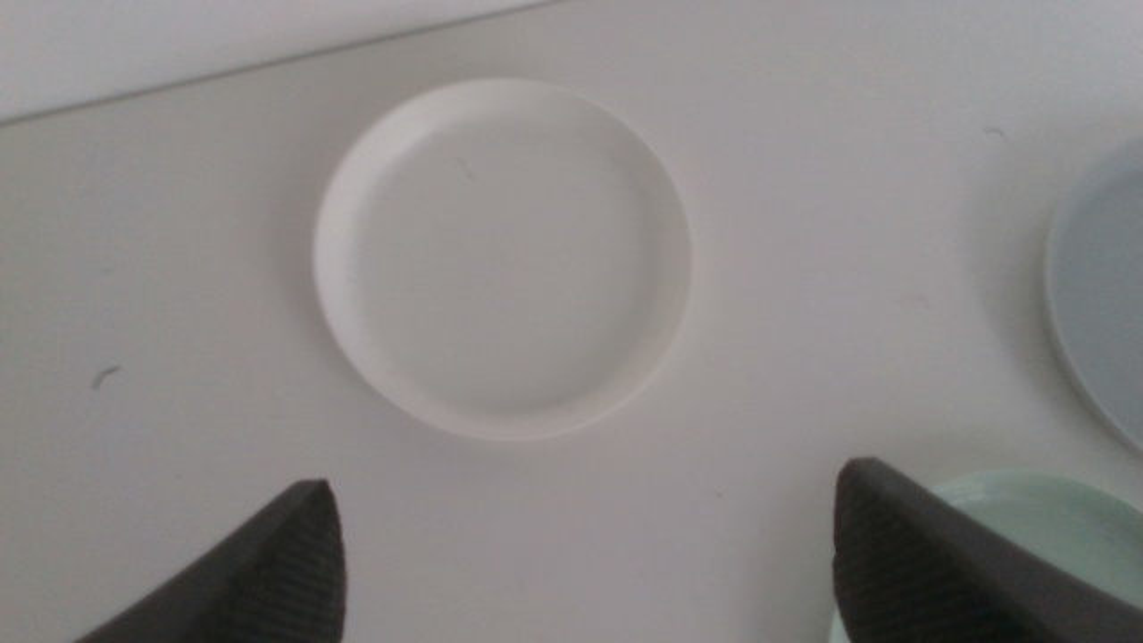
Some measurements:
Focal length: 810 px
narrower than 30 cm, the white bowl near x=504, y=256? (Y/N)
Y
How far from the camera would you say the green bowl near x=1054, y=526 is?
Approximately 37.3 cm
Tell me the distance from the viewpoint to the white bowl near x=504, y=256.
Approximately 42.0 cm
